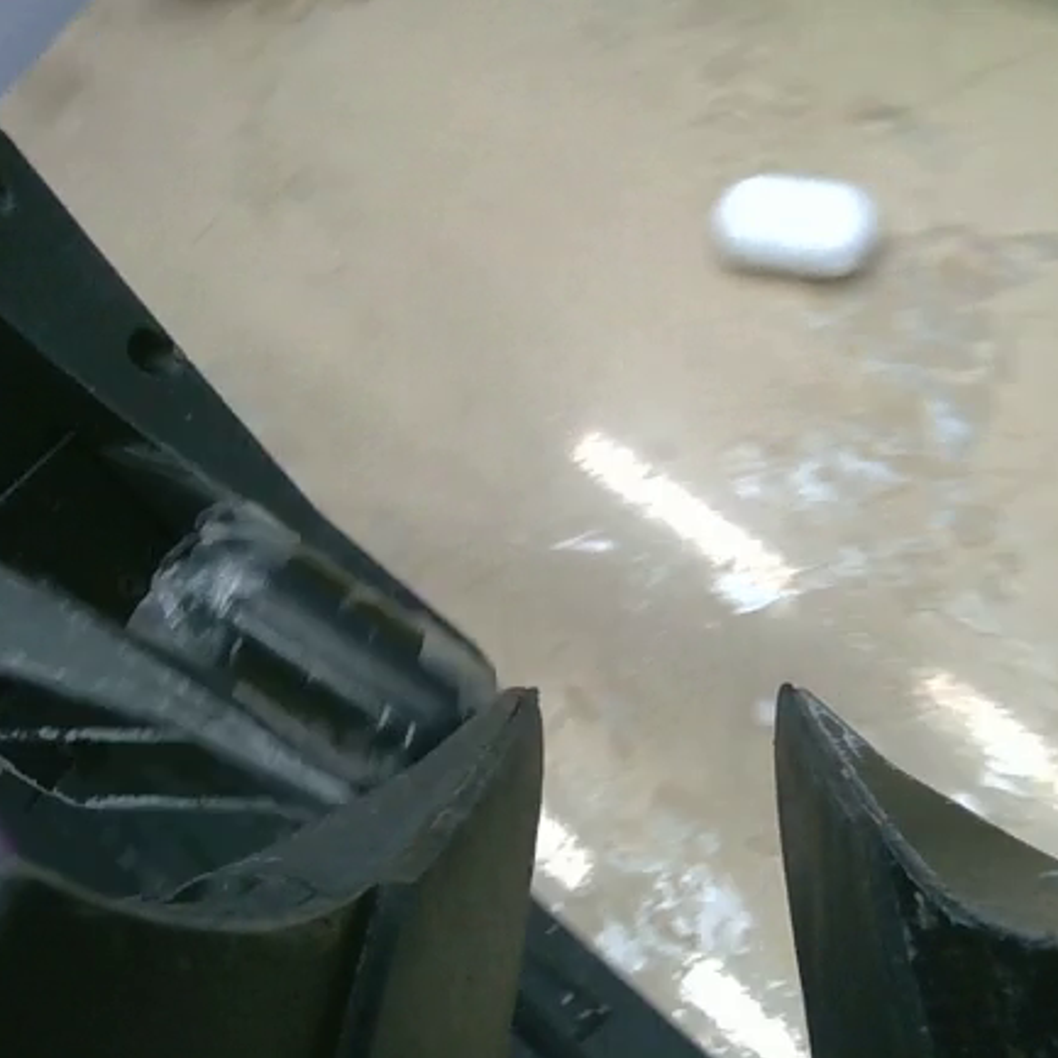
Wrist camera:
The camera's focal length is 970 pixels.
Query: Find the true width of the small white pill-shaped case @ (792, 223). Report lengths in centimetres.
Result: 4
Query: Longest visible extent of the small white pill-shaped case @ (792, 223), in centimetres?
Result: 7
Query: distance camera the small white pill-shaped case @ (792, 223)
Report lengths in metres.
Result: 0.39
